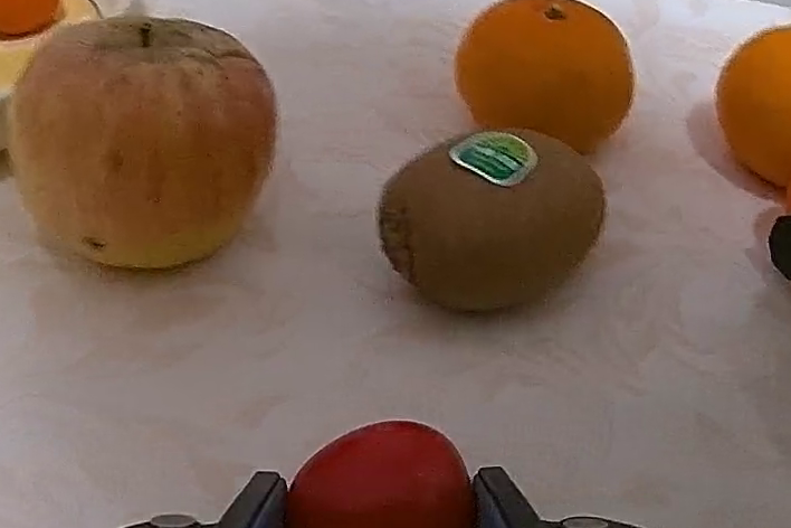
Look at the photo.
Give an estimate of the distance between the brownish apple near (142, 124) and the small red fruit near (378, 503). That's roughly 10.1 centimetres.
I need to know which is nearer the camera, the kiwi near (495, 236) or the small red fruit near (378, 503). The small red fruit, it seems.
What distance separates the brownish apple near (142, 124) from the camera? It's about 18.0 centimetres away.
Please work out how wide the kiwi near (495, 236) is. About 5.9 centimetres, judging by the image.
